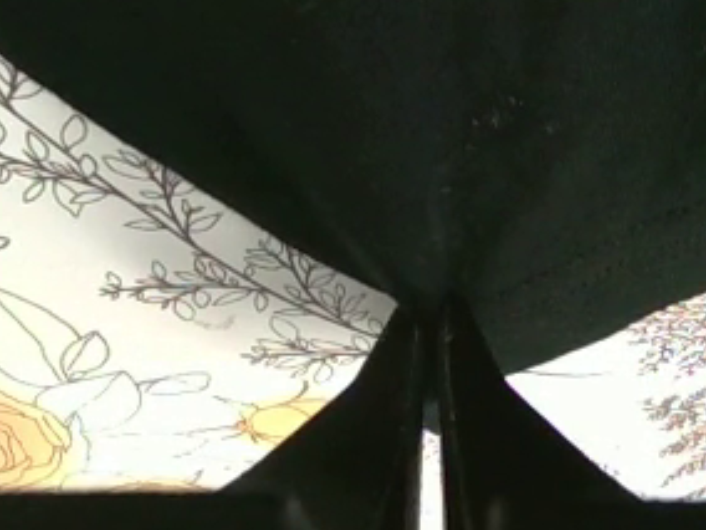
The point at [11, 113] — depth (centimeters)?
Its depth is about 11.2 cm.
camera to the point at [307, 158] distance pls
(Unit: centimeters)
11.9 cm or so.
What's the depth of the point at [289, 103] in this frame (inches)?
Estimated at 4.4 in.
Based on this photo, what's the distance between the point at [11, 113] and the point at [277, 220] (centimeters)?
Somewhere around 3.5 cm.
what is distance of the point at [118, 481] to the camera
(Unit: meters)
0.181 m, roughly.
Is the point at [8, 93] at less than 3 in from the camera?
No.
